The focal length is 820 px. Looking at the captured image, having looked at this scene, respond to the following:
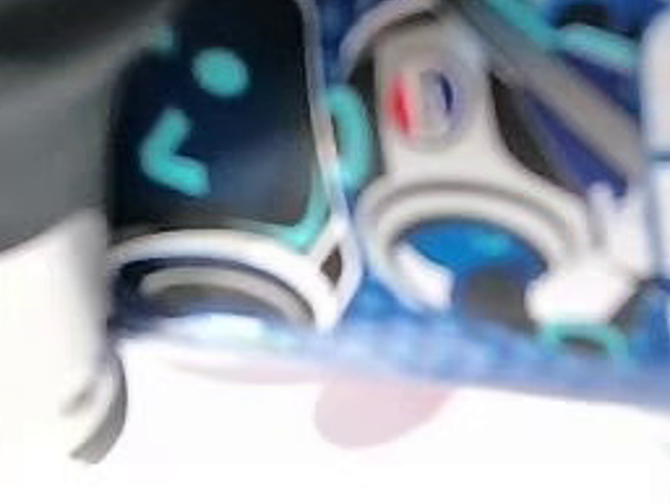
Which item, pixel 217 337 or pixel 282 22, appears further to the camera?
pixel 217 337

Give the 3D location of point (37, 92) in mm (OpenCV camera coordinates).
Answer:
(-29, -16, 80)

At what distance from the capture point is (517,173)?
74mm

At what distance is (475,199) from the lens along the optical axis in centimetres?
7.8

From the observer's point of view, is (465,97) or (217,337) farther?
(217,337)

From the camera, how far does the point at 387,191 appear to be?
0.269ft

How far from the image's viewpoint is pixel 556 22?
6.7 centimetres

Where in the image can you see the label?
[611, 126]

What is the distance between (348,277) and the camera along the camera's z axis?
0.09 m

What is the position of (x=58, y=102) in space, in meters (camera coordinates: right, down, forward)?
(-0.028, -0.015, 0.083)

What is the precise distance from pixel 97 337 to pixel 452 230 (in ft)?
0.21

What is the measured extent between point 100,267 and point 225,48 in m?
0.04

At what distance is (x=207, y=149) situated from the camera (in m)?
0.09

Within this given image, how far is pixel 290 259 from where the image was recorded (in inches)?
3.72

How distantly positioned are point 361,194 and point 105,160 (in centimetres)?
3.4

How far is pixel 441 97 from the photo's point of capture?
0.238 ft
